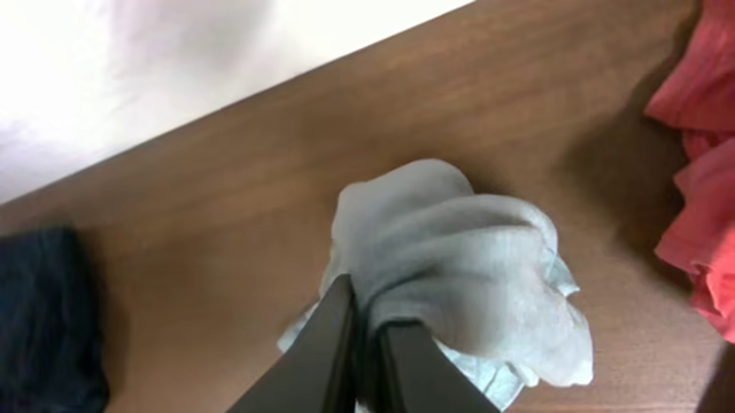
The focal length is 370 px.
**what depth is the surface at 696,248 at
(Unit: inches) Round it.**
10 inches

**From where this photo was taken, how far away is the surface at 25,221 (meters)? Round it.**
0.66 meters

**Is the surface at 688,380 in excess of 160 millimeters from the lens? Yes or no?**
yes

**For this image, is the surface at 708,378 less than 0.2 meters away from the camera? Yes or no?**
no

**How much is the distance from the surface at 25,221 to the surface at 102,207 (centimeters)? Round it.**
21 centimeters

